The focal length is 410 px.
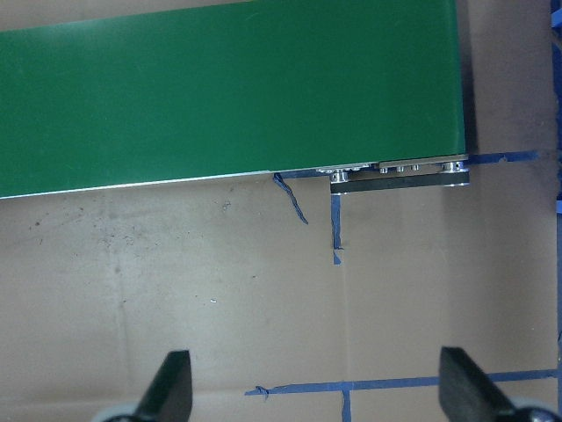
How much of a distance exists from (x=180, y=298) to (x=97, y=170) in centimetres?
16.6

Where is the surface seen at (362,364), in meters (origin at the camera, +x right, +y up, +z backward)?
(0.088, -0.170, -0.452)

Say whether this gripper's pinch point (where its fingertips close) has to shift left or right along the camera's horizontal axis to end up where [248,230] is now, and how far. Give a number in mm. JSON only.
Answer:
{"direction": "left", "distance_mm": 49}

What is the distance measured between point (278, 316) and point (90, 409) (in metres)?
0.24

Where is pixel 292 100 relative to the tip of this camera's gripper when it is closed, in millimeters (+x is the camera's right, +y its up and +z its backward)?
(-3, 156, -204)

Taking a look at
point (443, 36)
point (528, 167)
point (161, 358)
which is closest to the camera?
point (443, 36)

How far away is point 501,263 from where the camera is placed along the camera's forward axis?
0.44m

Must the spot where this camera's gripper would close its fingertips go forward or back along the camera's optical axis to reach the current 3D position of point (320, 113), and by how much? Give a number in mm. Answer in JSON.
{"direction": "forward", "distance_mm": 203}

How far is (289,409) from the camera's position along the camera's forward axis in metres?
0.46

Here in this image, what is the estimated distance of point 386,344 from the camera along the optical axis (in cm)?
44.9

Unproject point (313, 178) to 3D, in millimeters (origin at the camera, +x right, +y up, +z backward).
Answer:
(33, 35, -438)

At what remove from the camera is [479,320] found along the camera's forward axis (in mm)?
444

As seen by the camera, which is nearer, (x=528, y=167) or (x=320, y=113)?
(x=320, y=113)

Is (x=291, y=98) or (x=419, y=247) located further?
(x=419, y=247)

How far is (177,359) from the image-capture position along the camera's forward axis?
13.8cm

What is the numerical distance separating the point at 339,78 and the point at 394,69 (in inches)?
1.92

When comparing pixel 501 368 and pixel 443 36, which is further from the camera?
pixel 501 368

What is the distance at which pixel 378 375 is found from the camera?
0.45 meters

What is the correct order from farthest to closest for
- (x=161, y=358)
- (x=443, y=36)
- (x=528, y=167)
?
1. (x=161, y=358)
2. (x=528, y=167)
3. (x=443, y=36)

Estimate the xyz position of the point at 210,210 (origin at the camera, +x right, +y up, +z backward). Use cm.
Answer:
(-7.9, 0.1, -44.5)

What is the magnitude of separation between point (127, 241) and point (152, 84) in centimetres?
17.7

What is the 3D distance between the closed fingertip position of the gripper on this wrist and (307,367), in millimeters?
317

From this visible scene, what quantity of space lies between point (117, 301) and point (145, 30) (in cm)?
28.5

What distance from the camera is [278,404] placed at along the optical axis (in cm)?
45.9

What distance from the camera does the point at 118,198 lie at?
44.7 centimetres

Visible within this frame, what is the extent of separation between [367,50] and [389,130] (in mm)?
72

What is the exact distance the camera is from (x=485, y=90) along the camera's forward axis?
423 mm
